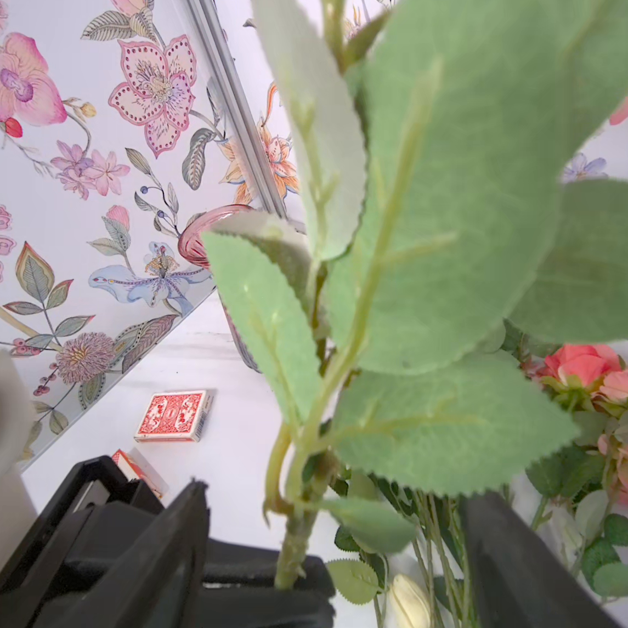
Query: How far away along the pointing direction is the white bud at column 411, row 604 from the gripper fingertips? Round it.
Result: About 4 inches
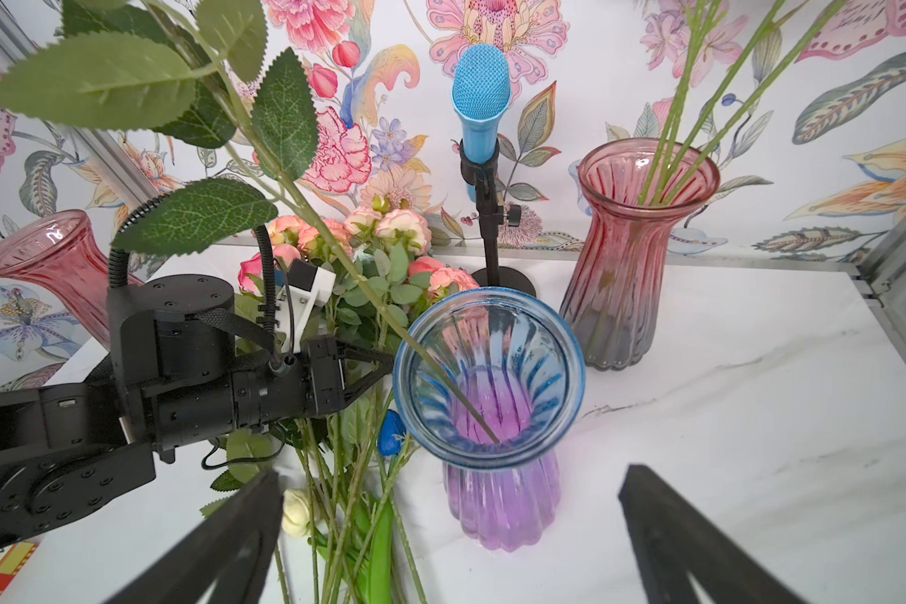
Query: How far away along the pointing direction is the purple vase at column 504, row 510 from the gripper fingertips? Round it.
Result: About 4 inches
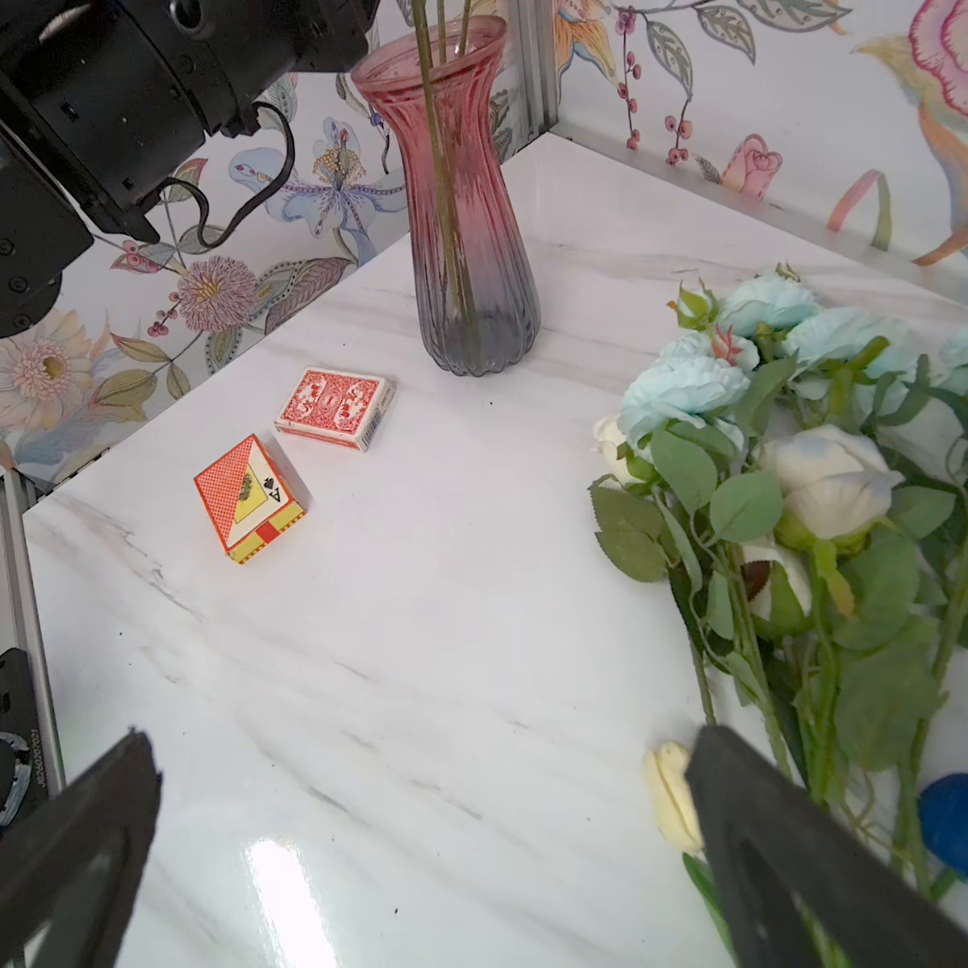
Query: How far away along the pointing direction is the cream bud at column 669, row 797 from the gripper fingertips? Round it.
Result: About 4 inches
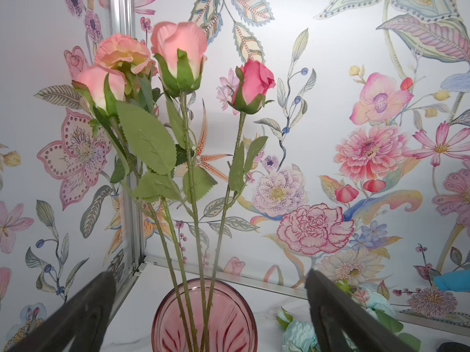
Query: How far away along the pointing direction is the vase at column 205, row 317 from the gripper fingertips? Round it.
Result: About 2 inches
